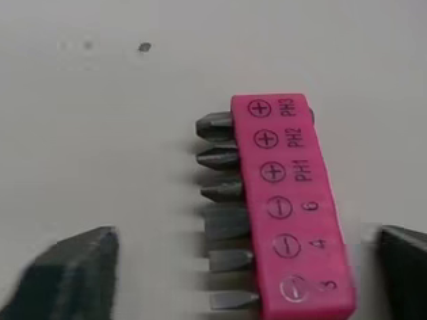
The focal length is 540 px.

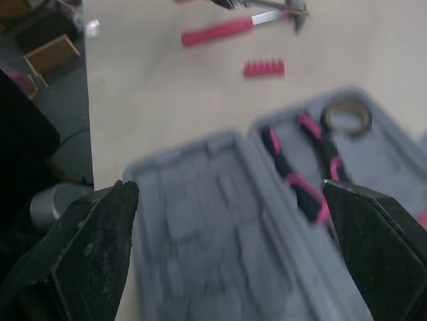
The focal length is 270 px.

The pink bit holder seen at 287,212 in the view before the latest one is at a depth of 9 cm.
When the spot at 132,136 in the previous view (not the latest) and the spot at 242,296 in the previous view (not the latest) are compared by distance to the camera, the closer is the spot at 242,296 in the previous view (not the latest).
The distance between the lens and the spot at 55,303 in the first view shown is 7 cm.
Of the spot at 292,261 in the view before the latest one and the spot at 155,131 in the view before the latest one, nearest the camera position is the spot at 292,261 in the view before the latest one.
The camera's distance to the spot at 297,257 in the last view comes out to 19 cm.
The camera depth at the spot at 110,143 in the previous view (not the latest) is 12 cm.
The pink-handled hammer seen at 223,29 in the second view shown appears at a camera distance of 37 cm.
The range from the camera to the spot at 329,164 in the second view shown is 23 cm.
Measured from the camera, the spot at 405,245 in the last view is 6 cm away.
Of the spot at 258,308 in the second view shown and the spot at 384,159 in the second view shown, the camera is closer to the spot at 258,308 in the second view shown.
